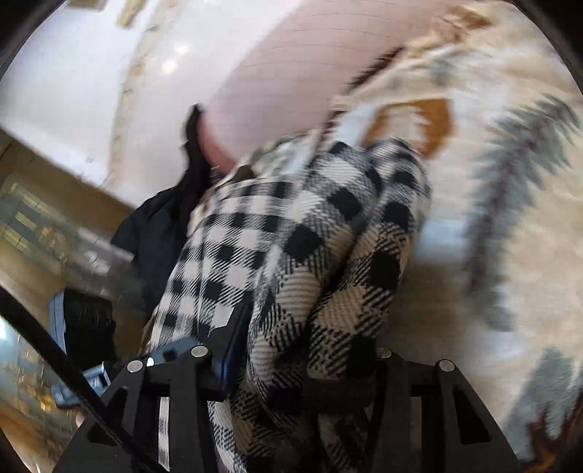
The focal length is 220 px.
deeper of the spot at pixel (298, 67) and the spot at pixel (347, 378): the spot at pixel (298, 67)
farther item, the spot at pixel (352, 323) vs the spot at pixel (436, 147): the spot at pixel (436, 147)
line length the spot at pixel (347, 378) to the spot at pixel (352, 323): 2.0 cm
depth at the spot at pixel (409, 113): 18.2 cm
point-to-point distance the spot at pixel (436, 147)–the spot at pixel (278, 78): 33.0 cm
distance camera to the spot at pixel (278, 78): 33.0 cm
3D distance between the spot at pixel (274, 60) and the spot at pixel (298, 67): 5.4 cm
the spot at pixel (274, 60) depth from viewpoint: 31.0 cm
